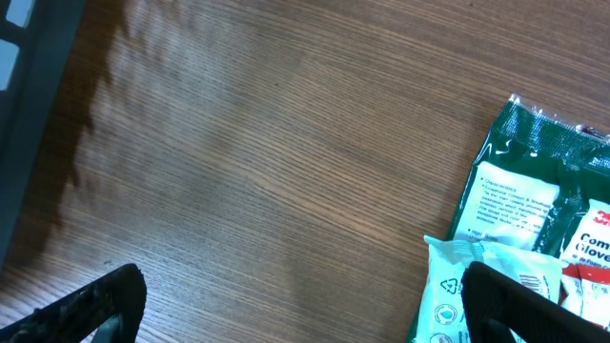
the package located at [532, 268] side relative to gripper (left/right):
Right
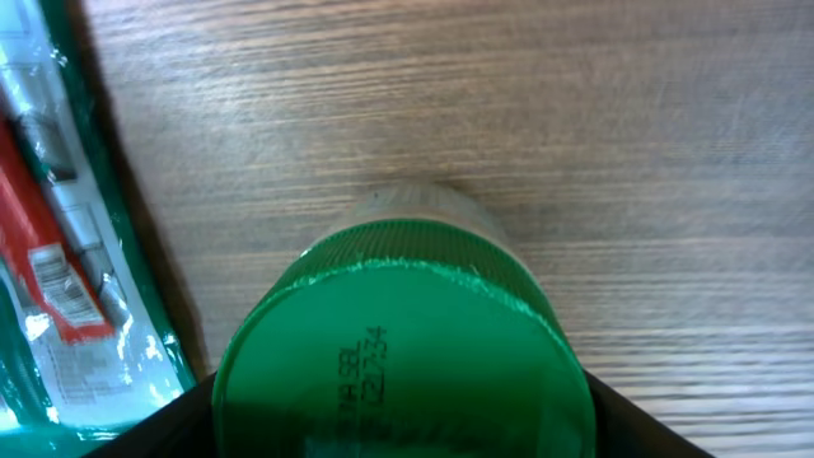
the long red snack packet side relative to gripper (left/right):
Left
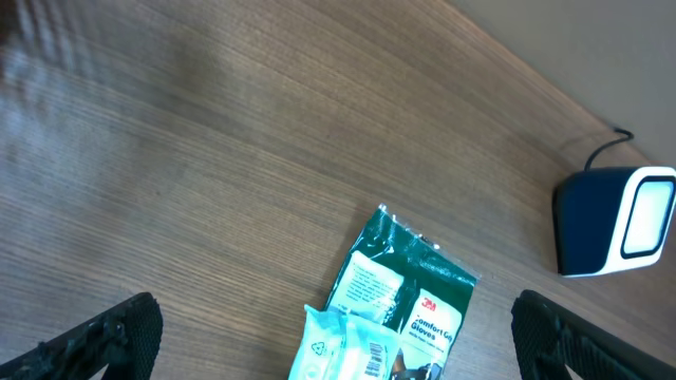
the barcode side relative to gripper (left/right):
Right
